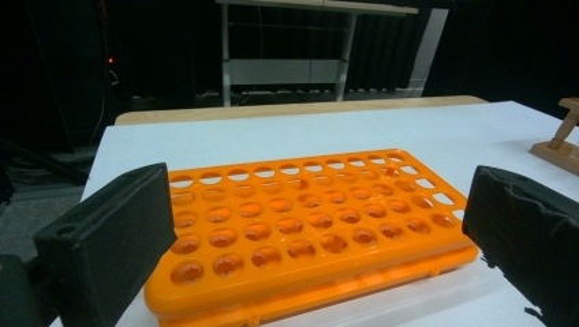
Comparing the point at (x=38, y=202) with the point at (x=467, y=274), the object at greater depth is the point at (x=38, y=202).
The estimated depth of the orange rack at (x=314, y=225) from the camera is 9 inches.
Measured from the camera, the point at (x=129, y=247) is 3 inches away.
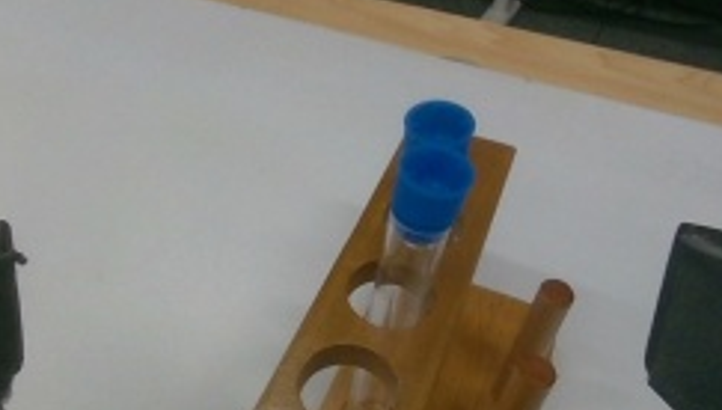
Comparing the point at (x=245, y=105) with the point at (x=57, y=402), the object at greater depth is the point at (x=245, y=105).
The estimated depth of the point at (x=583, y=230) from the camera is 12 inches.
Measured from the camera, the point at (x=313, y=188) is 13 inches away.
